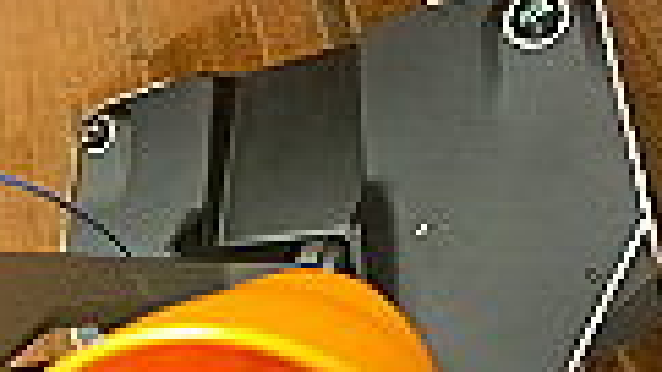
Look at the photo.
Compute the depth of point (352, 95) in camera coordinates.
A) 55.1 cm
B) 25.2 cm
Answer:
A
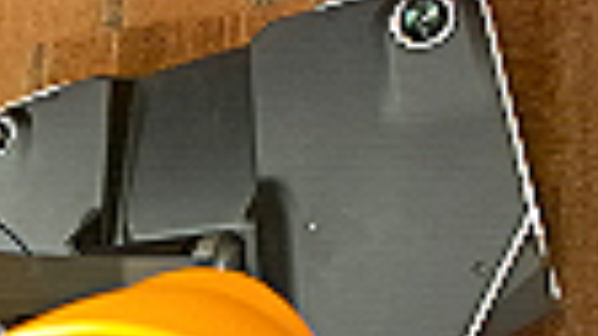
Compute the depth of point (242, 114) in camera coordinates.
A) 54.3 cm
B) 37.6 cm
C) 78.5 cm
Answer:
A
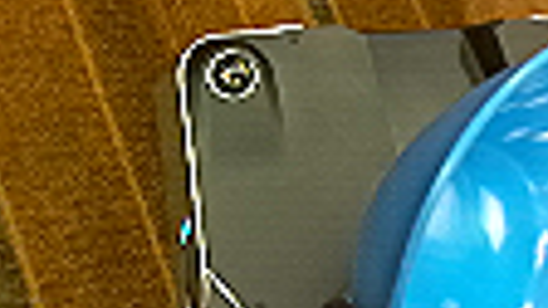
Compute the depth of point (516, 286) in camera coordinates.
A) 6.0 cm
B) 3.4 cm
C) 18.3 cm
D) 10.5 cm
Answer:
C
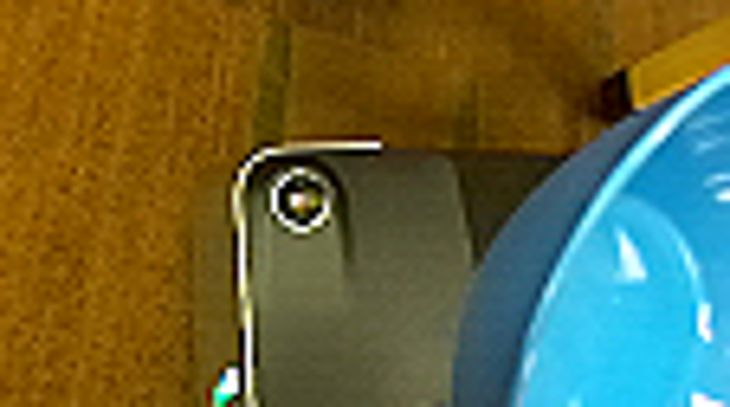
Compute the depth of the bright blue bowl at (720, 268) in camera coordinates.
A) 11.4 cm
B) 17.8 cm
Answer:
B
